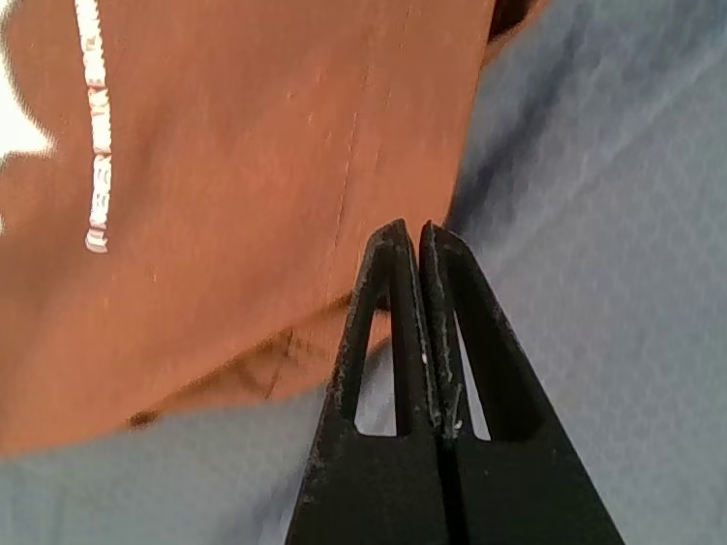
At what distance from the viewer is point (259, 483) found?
0.815 feet

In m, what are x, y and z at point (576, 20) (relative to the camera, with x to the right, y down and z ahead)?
(0.059, -0.070, 0.168)

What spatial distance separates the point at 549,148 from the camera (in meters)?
0.184

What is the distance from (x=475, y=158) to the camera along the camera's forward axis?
189mm

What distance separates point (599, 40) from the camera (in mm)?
170

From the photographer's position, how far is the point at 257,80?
175 mm

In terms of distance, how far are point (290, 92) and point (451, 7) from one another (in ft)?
0.164

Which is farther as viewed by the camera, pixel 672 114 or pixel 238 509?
pixel 238 509

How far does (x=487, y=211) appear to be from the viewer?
0.196 m

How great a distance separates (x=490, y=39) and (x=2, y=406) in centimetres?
20.6

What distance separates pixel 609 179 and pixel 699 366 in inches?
3.10

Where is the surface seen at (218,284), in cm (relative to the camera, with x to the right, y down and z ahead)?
(-4.7, 0.4, 19.9)

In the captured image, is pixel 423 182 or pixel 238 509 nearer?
pixel 423 182

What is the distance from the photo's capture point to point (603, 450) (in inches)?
9.07

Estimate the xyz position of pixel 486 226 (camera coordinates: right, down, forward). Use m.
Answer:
(0.039, -0.015, 0.197)

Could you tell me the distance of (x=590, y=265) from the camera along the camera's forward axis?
0.205 metres

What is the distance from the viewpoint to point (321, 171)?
0.599ft

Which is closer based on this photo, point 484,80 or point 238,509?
point 484,80

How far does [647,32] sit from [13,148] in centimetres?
19.0

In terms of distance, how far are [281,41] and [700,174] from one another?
134mm

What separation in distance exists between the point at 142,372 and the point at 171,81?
0.321 feet
